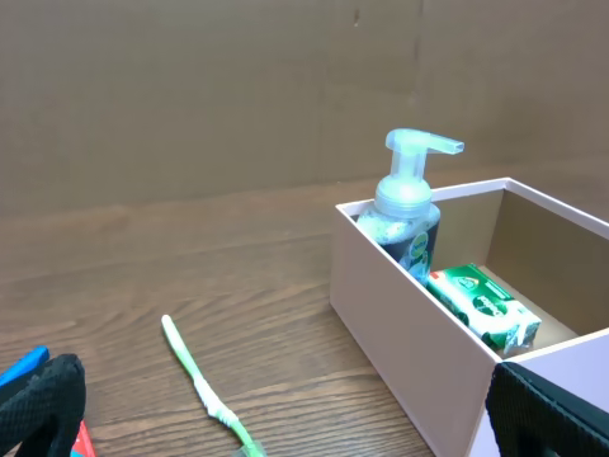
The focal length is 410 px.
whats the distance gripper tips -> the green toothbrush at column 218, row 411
20.6 centimeters
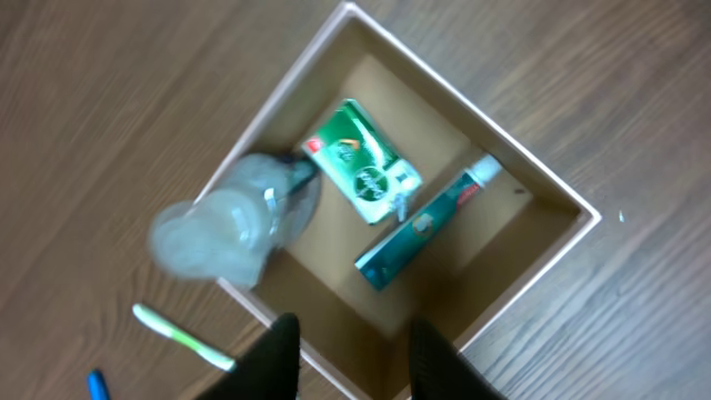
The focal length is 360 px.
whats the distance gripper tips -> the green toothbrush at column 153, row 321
34.5 centimeters
